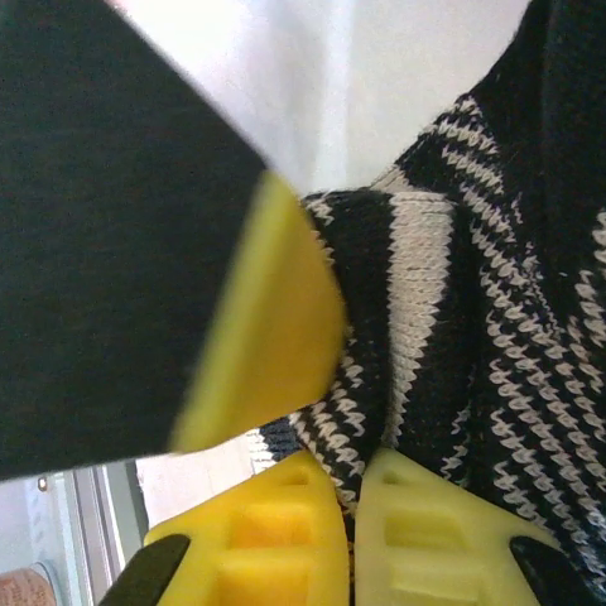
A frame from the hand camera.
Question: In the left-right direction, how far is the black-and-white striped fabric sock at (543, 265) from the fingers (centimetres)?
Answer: right 3.0

